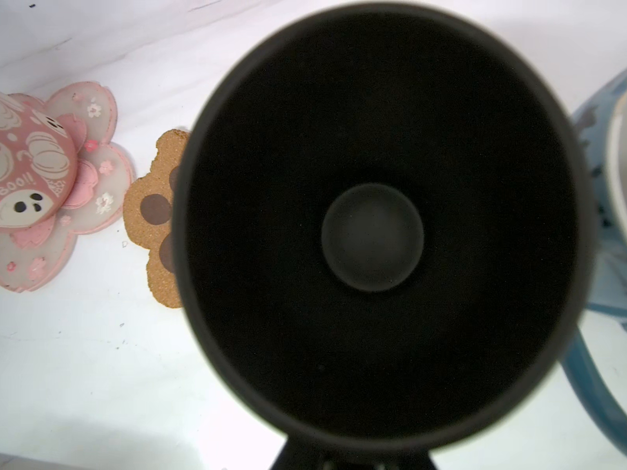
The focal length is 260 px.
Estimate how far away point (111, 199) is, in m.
0.195
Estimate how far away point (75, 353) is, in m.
0.181
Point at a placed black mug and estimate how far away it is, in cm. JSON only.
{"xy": [373, 356], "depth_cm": 9.2}
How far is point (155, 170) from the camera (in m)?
0.192
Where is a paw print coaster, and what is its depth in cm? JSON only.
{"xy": [149, 198], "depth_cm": 18.9}
